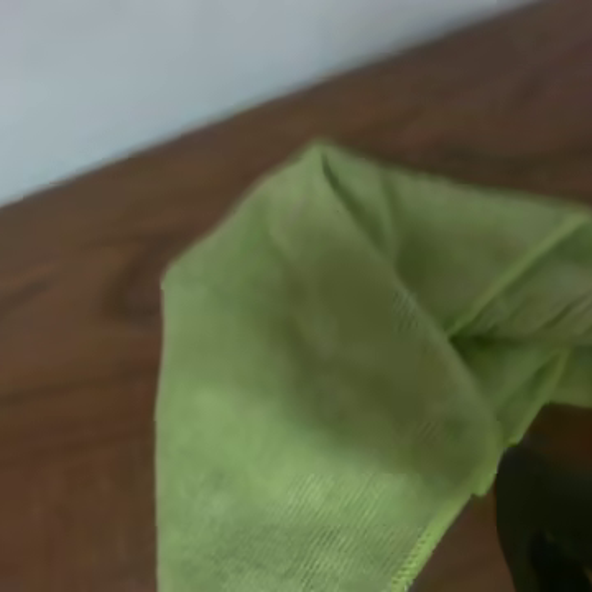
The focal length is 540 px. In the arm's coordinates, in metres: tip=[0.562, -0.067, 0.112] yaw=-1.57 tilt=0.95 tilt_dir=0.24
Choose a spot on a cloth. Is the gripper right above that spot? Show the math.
Cloth: at (400, 303)
Where the gripper would land: (319, 528)
Error right in the image ≈ 0.036 m
Error up in the image ≈ 0.066 m
Image right, in the arm's axes = (cos(yaw), sin(yaw)) = (cos(-1.57), sin(-1.57)) = (0.001, -1.000)
Image up, in the arm's axes = (-sin(yaw), cos(yaw)) = (1.000, 0.001)
Move = error right × image right + error up × image up = 0.036 × (0.001, -1.000) + 0.066 × (1.000, 0.001) = (0.066, -0.036) m
Target = tip + move = (0.562, -0.067) + (0.066, -0.036) = (0.628, -0.103) m
Length of the move = √(0.066² + (-0.036)²) = 0.075 m
Lined up (within 0.02 m)? 0.075 ≥ 0.02, so no
